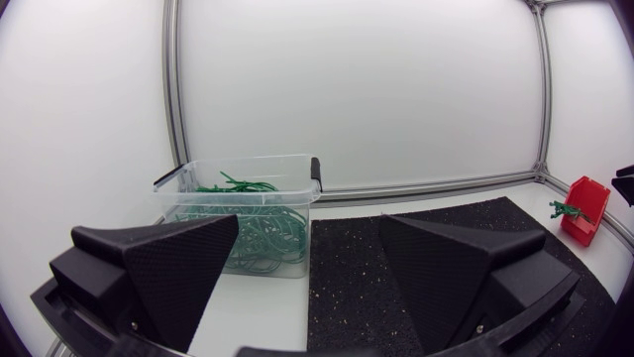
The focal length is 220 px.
Less than 30cm from the camera: is that where pixel (367, 64) is?
[A] Yes
[B] No
-> [B]
Less than 10cm from the camera: is that where pixel (339, 320) is?
[A] Yes
[B] No
-> [B]
Less than 30cm from the camera: is that where pixel (140, 49) is?
[A] Yes
[B] No
-> [B]
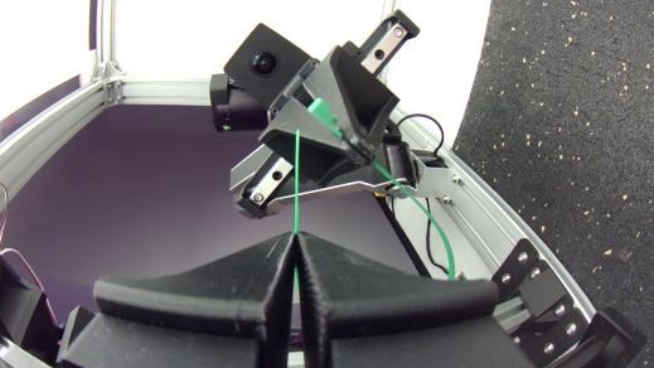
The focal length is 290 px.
Less than 40cm from the camera: is that where pixel (190, 43) is?
[A] Yes
[B] No
-> [B]
Less than 6cm from the camera: is that where pixel (329, 101) is?
[A] Yes
[B] No
-> [B]
Less than 47cm from the camera: is that where pixel (488, 251) is?
[A] Yes
[B] No
-> [A]
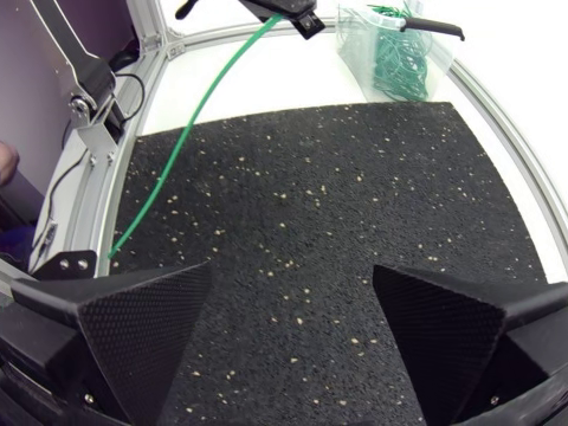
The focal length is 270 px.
Less than 14cm from the camera: is that where pixel (150, 225) is?
[A] No
[B] Yes
-> [A]
Less than 40cm from the camera: is that where pixel (335, 221) is?
[A] No
[B] Yes
-> [B]
Less than 70cm from the camera: is that where pixel (192, 102) is?
[A] No
[B] Yes
-> [B]
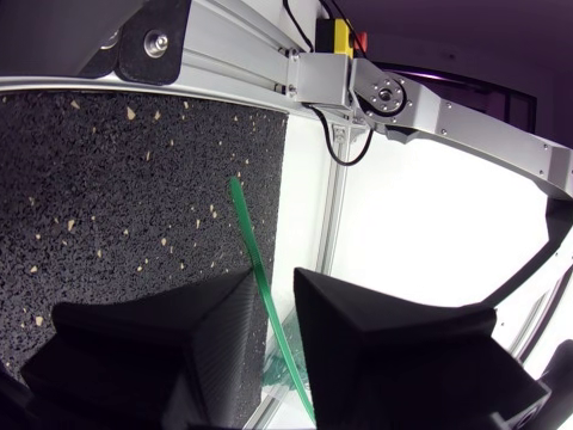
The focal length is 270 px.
Less than 34cm from the camera: is that where pixel (426, 100) is?
[A] No
[B] Yes
-> [B]
Less than 50cm from the camera: is that where pixel (228, 146) is?
[A] No
[B] Yes
-> [B]
Less than 8cm from the camera: is that where pixel (142, 269) is?
[A] No
[B] Yes
-> [A]
